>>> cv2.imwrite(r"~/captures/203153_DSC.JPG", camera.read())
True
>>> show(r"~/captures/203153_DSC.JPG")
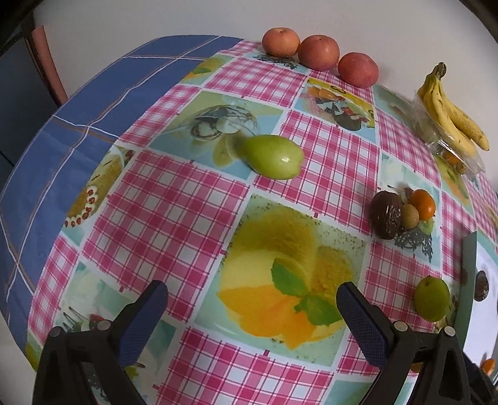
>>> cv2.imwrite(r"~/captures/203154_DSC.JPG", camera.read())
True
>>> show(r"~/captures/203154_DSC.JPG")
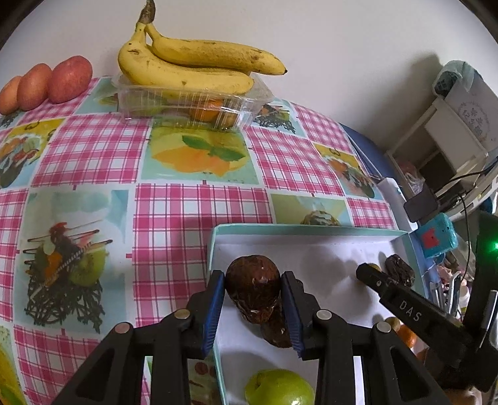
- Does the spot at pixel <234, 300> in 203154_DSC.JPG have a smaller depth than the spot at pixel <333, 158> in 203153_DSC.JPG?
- yes
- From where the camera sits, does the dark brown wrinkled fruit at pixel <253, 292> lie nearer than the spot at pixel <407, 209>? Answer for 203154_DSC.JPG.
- yes
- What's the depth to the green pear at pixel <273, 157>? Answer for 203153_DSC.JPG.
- approx. 15.3 cm
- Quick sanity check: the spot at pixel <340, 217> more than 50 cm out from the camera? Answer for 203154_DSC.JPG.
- no
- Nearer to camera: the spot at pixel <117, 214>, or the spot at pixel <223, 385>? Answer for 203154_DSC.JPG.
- the spot at pixel <223, 385>
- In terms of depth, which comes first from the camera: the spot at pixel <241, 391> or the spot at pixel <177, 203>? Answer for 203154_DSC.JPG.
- the spot at pixel <241, 391>
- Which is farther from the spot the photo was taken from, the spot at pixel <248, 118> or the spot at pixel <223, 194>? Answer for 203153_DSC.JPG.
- the spot at pixel <248, 118>
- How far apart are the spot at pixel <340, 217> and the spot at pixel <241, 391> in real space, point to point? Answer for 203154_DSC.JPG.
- approx. 20.1 cm
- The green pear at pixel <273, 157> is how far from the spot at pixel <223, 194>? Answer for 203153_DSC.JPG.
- approx. 5.1 cm
